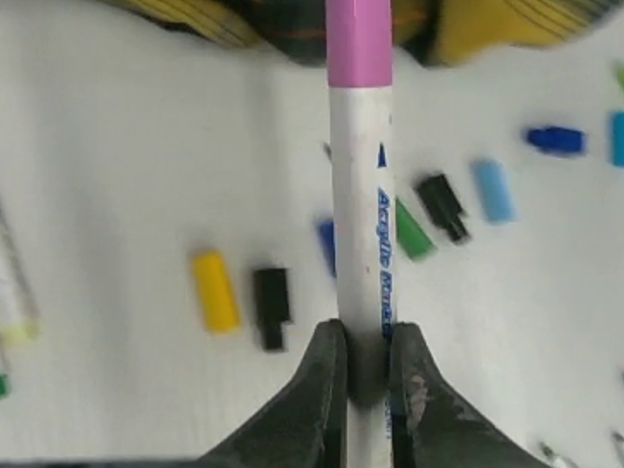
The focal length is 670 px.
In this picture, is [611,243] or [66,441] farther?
[611,243]

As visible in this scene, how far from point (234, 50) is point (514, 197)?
6.03 inches

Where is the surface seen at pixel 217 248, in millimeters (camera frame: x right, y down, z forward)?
(-37, 6, 269)

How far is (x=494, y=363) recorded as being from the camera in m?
0.312

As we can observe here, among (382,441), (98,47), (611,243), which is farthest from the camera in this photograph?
(611,243)

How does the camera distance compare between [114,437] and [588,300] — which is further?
[588,300]

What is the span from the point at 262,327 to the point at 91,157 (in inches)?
3.54

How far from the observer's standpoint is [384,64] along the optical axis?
126 mm

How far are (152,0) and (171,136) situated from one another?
5.0 centimetres

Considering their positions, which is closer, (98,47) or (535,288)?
(98,47)

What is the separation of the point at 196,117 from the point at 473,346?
0.527ft

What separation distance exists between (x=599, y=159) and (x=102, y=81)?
257 mm

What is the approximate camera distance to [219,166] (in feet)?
0.901

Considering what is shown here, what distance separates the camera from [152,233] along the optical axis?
261mm

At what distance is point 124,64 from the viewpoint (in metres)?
0.266

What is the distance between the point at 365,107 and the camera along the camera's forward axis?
0.412 feet

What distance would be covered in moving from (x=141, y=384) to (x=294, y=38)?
14.1cm

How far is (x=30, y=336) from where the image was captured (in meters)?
0.235

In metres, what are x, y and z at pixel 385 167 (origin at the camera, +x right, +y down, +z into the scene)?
(0.015, -0.013, 0.131)

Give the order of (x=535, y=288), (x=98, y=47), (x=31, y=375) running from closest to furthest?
(x=31, y=375), (x=98, y=47), (x=535, y=288)

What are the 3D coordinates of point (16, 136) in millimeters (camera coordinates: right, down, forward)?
(-103, -34, 247)

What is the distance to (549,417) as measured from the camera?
32.0 centimetres

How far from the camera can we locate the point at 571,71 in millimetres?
360
